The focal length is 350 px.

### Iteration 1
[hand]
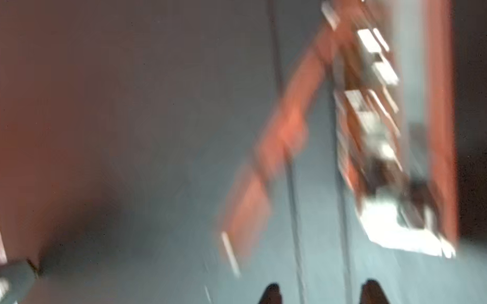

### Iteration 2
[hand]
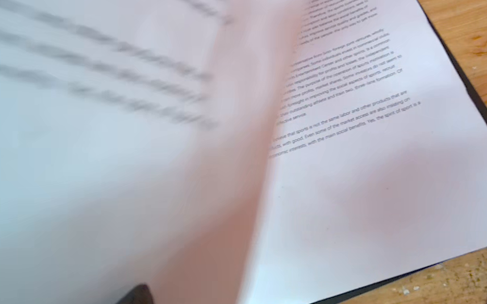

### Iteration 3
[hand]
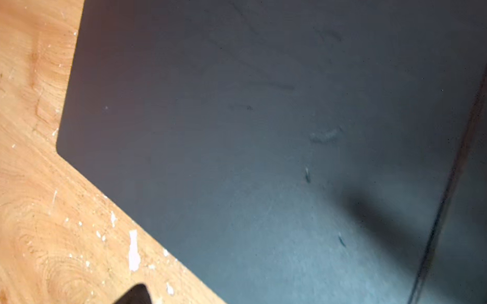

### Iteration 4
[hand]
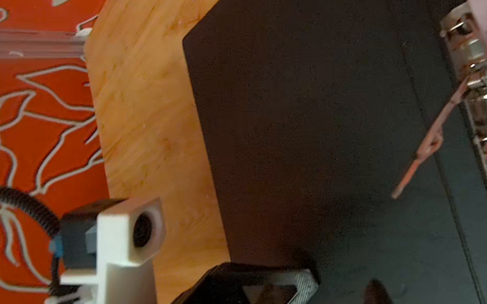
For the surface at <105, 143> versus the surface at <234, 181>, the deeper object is the surface at <105, 143>.
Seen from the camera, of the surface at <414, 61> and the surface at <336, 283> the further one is the surface at <336, 283>.
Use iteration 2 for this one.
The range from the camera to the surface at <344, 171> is 25.1 cm.
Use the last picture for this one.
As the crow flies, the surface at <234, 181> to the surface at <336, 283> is 12.9 cm.
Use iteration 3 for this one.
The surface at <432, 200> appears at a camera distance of 10.2 cm.
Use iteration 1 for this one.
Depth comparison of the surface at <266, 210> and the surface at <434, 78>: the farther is the surface at <266, 210>.
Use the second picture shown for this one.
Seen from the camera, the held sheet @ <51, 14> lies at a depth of 9.4 cm.
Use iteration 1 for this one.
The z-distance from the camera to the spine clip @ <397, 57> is 9.4 cm.
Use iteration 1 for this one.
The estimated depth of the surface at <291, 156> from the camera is 12.8 cm.
